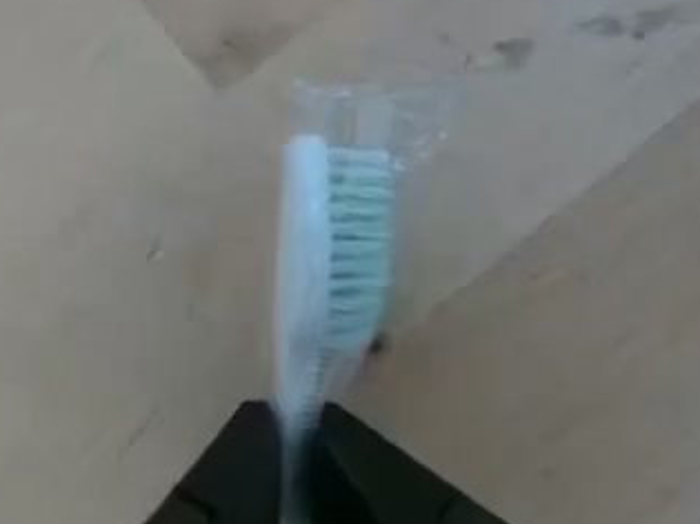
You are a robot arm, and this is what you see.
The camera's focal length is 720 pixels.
How far from the wrapped green toothbrush at (334, 229) is pixel (54, 78) (cm)? Round it. Number only.

5

How far does the wrapped green toothbrush at (334, 229) lie from the point of view of this shot (cm)? Round it. Number only.

11

depth of pixel (547, 414)
Give it in cm. Round it. Number only.

12

